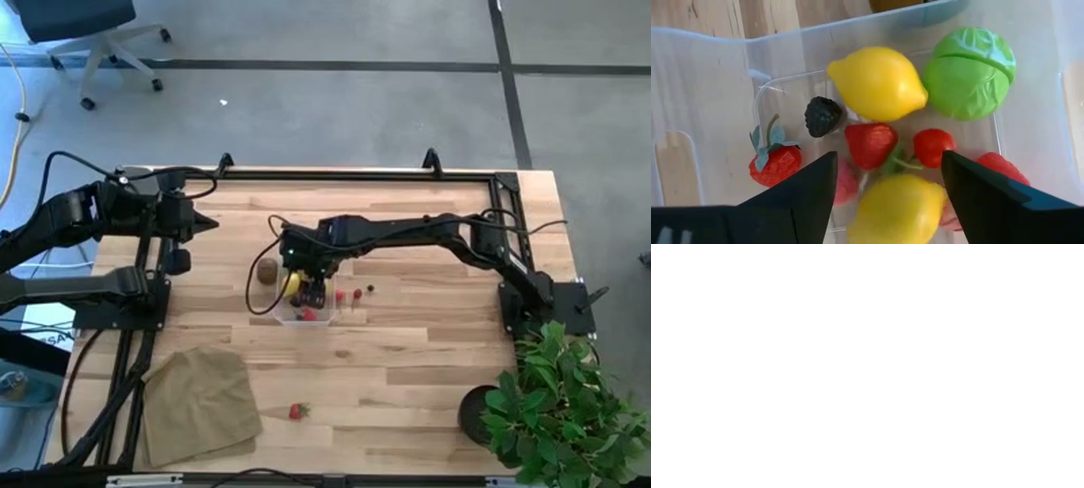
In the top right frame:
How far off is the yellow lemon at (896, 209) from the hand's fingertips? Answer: 3.0 cm.
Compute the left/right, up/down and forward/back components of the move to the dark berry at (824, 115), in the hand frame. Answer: 4.1 cm to the left / 1.0 cm up / 4.0 cm forward.
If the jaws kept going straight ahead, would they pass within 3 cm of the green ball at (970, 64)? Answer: No.
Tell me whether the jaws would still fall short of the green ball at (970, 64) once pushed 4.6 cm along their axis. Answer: No.
